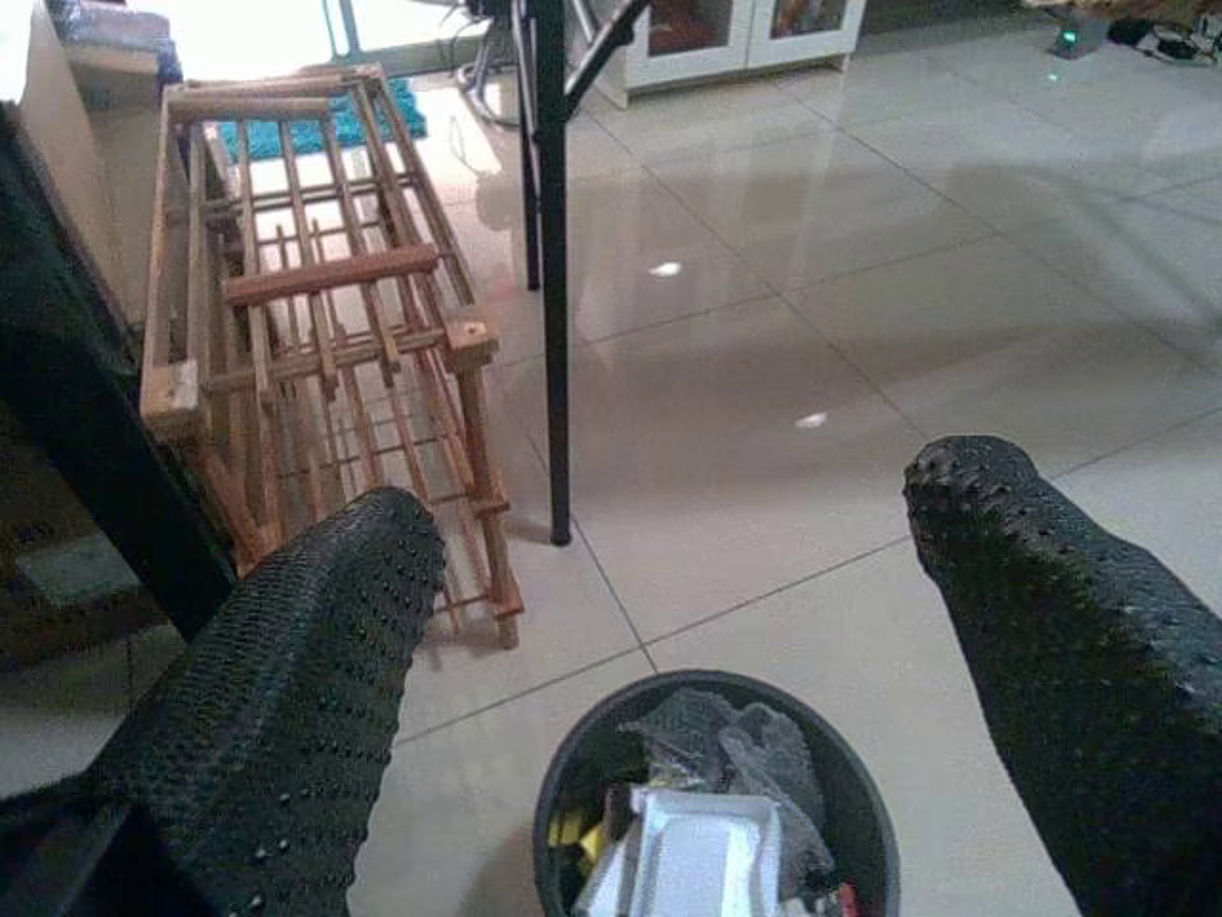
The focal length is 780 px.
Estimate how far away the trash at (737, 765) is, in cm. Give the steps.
Actual size ≈ 15.6 cm
Opposite edges: (663, 701), (823, 840)
Apparent size = √((823 − 663)² + (840 − 701)²) = 212 px
Depth = focal length × actual size / apparent size = 780 × 15.6 / 212 = 57.4 cm
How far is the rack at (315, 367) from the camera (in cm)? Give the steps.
Actual size ≈ 23.7 cm
Opposite edges: (143, 384), (494, 351)
Apparent size = √((494 − 143)² + (384 − 351)²) = 353 px
Depth = focal length × actual size / apparent size = 780 × 23.7 / 353 = 52.4 cm
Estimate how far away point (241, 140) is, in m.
0.774
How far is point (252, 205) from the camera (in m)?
0.691
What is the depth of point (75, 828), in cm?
6.5
